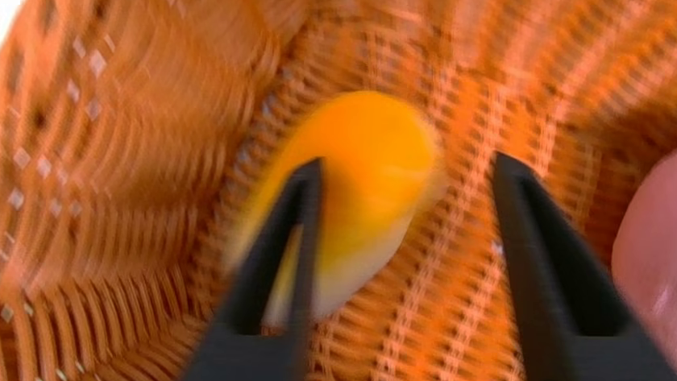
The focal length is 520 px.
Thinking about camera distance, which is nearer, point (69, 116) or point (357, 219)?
point (69, 116)

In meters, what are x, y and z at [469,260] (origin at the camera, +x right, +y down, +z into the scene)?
(0.047, 0.025, 0.186)

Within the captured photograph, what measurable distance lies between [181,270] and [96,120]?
0.215ft

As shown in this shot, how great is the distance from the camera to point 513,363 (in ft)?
0.601

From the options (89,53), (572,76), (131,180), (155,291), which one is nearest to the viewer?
(89,53)

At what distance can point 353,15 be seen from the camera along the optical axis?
0.189 metres

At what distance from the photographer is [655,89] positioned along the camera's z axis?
16.8 cm

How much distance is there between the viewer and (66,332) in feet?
0.405

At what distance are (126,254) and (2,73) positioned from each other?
5.9 cm

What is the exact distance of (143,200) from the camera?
0.144 metres

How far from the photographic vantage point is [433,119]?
0.622 feet

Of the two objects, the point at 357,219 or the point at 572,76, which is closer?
the point at 357,219

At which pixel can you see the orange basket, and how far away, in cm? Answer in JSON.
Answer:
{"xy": [105, 144], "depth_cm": 12.4}

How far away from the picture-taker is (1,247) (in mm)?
105

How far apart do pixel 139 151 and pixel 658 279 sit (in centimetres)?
14.5

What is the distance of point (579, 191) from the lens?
19.3cm

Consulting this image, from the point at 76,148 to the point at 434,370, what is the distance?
0.132 meters

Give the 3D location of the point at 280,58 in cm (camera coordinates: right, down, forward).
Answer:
(-2.0, -4.6, 18.3)
